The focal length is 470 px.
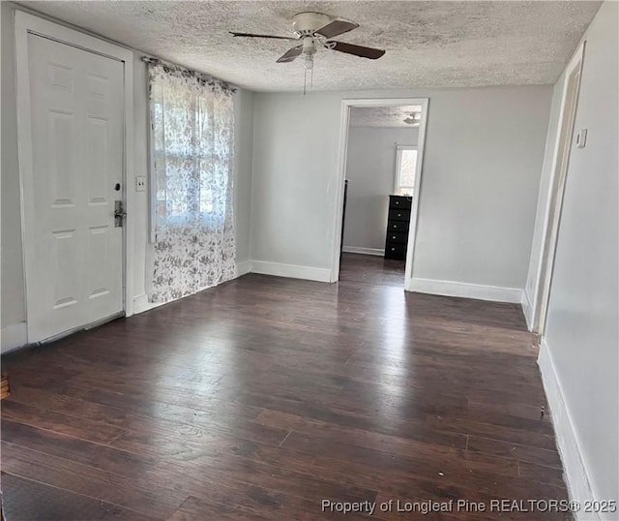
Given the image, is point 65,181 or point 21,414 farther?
point 65,181

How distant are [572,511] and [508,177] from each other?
3.77 meters

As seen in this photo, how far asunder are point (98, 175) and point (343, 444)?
8.89ft

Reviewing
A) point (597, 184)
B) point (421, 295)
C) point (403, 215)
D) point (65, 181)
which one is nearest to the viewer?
point (597, 184)

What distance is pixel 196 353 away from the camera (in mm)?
3281

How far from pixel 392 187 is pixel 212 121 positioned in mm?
4062

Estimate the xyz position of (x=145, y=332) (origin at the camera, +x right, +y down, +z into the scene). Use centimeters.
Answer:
(-129, 57, 367)

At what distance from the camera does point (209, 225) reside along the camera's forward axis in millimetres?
4988

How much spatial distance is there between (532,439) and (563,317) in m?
0.72

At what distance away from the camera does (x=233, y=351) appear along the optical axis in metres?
3.36

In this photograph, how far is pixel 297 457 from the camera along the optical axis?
2.12 m

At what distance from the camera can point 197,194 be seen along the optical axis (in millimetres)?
4742

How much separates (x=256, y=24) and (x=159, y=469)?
2.66 meters

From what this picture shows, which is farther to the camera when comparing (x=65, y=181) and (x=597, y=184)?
(x=65, y=181)

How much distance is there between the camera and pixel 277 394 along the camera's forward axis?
2721 millimetres

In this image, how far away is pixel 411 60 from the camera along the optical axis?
3814 millimetres

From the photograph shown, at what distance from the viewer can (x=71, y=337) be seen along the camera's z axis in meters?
3.48

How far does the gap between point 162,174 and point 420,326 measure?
2.69 metres

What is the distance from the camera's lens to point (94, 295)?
12.2 ft

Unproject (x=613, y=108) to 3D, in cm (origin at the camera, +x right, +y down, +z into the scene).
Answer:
(135, -67, 207)

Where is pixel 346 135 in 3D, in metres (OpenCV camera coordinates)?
(0.44, -1.47, 5.49)

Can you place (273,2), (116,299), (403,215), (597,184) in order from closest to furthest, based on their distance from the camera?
(597,184), (273,2), (116,299), (403,215)

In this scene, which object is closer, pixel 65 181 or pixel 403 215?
pixel 65 181
